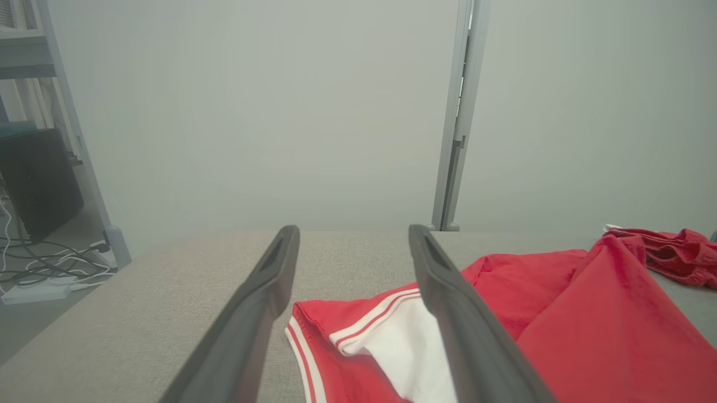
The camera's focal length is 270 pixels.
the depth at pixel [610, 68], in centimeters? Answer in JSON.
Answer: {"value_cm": 67.7}
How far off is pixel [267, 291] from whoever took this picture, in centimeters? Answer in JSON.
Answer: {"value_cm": 7.5}
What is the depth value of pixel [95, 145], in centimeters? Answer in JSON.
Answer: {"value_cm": 71.4}
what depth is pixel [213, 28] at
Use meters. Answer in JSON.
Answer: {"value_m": 0.622}
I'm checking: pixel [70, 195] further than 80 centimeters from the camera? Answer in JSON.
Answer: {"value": true}
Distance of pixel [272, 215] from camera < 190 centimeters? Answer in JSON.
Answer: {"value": true}
